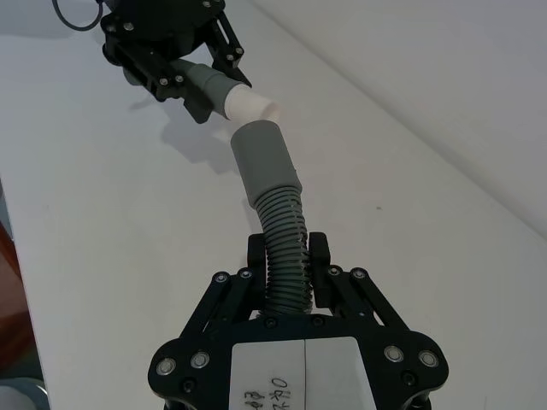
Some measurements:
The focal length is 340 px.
the ribbed hose z distance from camera ... 16 centimeters.
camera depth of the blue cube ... No blue cube in view.
the point at (138, 197) z-depth ... 33 centimeters.
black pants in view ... False.
